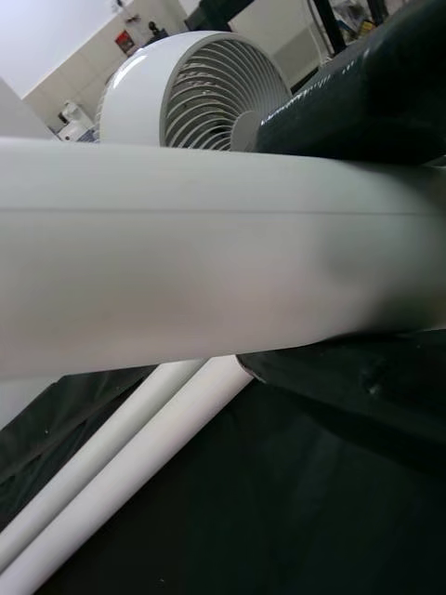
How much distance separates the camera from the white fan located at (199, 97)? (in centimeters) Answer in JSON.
{"value_cm": 42.7}
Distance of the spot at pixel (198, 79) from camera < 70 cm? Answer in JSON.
{"value": true}
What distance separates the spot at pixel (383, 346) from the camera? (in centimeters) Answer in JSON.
{"value_cm": 5.8}
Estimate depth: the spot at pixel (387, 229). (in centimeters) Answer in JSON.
{"value_cm": 6.0}
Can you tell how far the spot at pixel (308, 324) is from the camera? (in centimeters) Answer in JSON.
{"value_cm": 6.1}
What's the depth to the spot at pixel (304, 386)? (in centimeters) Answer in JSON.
{"value_cm": 6.1}
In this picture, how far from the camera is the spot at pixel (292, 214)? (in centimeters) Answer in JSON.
{"value_cm": 5.6}
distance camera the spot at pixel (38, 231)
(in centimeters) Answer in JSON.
{"value_cm": 5.4}
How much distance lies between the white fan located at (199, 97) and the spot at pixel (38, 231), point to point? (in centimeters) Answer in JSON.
{"value_cm": 42.9}
